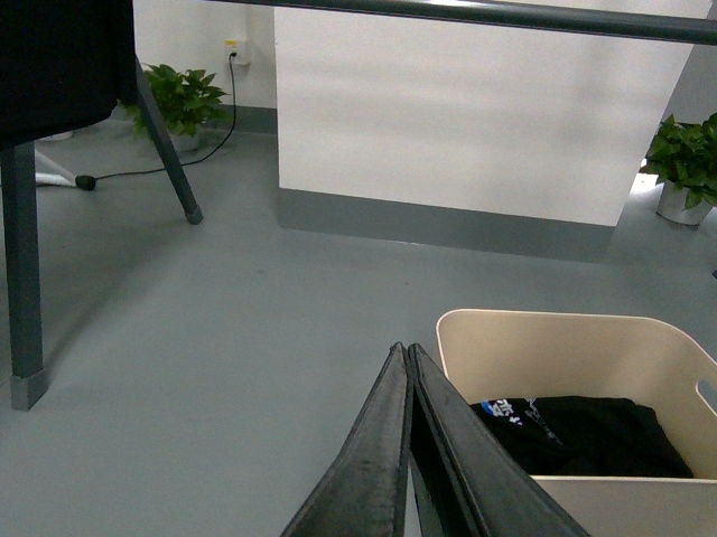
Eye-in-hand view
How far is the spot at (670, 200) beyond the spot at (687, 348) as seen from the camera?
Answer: 91.9 cm behind.
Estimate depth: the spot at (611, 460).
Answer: Its depth is about 62.5 cm.
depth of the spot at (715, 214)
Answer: Maybe 162.9 cm.
